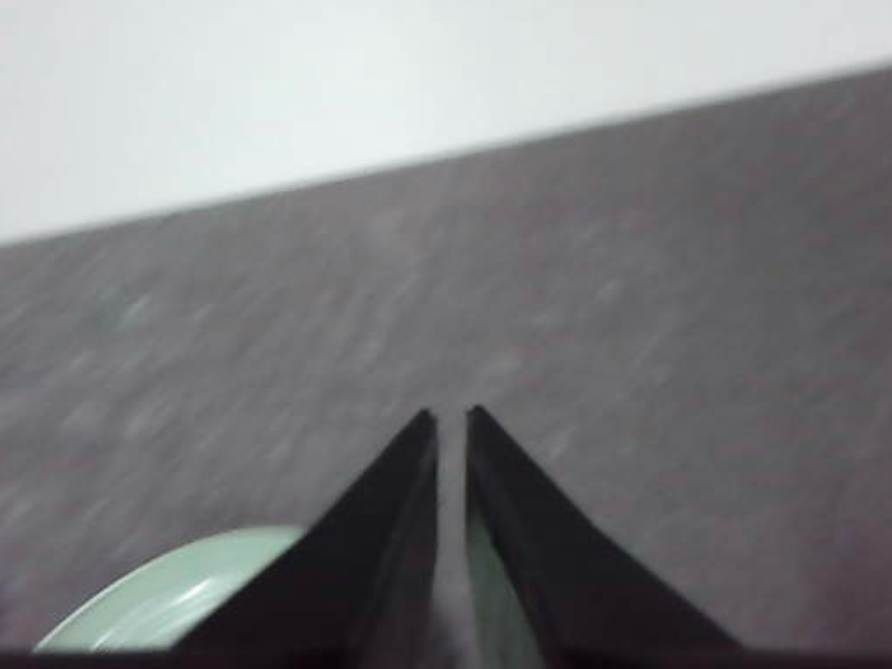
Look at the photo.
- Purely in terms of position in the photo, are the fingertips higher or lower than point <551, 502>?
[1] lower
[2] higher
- [2]
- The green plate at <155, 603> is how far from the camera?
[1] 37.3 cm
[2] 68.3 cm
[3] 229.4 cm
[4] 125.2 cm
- [1]
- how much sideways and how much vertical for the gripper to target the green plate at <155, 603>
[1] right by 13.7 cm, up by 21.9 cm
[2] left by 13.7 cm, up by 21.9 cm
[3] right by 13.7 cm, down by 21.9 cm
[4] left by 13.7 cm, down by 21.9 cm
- [4]
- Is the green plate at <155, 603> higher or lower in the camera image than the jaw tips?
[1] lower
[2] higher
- [1]
